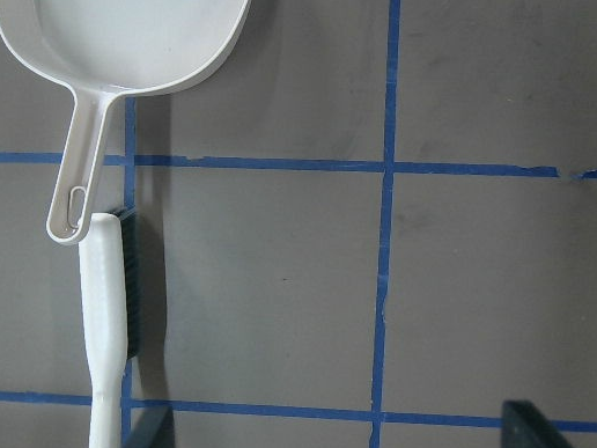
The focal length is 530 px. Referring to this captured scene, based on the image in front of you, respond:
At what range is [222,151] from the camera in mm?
503

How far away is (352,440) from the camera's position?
51.9 centimetres

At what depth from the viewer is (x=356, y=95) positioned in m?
0.491

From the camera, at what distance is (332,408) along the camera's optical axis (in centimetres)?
51.7

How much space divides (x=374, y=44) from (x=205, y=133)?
0.579 feet

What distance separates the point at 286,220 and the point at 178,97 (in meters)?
0.153

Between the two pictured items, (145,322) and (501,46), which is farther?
(145,322)

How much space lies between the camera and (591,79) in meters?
0.477

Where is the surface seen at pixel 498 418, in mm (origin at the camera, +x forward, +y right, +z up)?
(508, 189, -184)

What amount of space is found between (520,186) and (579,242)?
0.245ft

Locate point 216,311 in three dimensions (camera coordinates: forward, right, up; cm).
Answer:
(51.6, -7.9, -8.5)

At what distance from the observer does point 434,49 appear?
1.585 ft

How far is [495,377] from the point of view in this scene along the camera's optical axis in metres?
0.505

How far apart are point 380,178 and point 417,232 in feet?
0.198

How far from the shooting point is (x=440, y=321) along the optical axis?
0.504m

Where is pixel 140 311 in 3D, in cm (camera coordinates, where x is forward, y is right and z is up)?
(52.1, -15.3, -8.5)

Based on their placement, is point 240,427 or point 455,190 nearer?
point 455,190

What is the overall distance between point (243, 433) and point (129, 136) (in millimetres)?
308

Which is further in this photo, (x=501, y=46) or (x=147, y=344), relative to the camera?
(x=147, y=344)

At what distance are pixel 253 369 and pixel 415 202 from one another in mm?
223

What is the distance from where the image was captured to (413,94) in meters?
0.488
